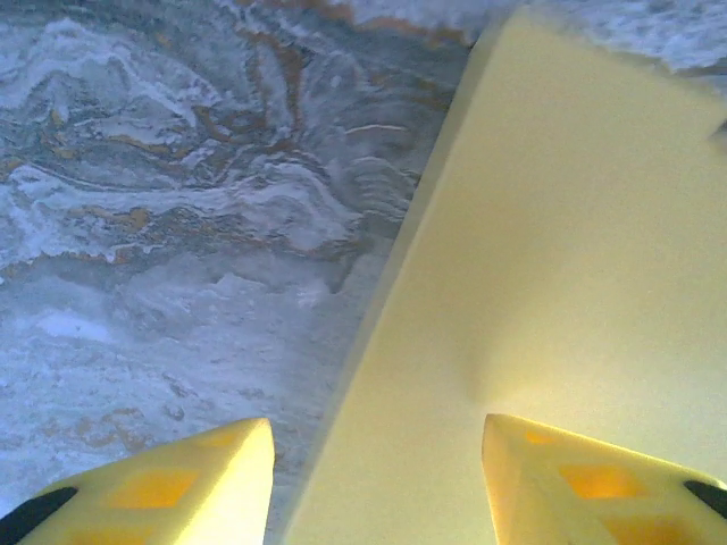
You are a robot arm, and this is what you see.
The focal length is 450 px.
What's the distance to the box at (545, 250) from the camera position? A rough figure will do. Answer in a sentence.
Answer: In camera coordinates, the box at (545, 250) has a depth of 114 mm.
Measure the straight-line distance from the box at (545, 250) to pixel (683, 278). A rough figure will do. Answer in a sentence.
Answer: The direct distance between the box at (545, 250) and pixel (683, 278) works out to 42 mm.
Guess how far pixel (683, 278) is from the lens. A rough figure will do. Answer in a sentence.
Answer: The depth of pixel (683, 278) is 120 mm.
